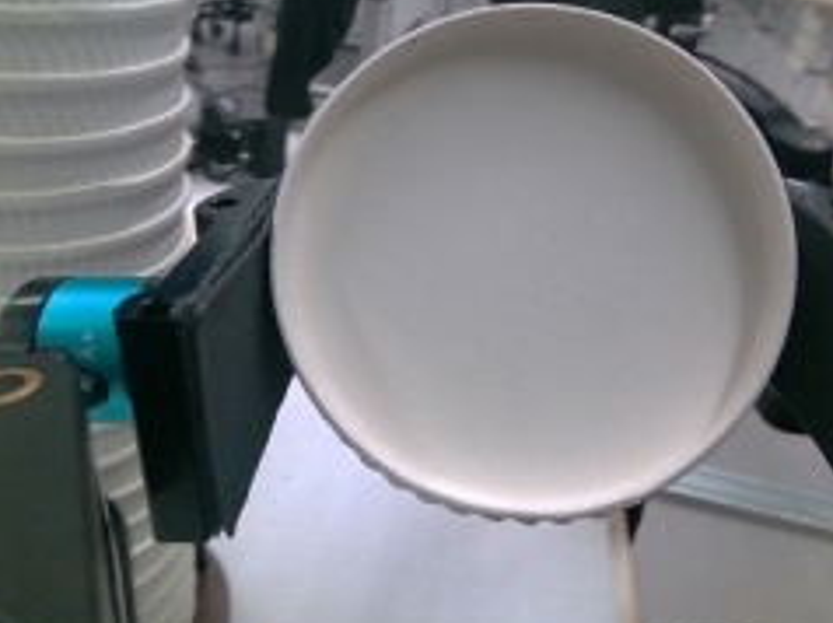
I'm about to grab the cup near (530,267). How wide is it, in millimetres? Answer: 63 mm
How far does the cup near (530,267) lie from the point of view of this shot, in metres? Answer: 0.097 m
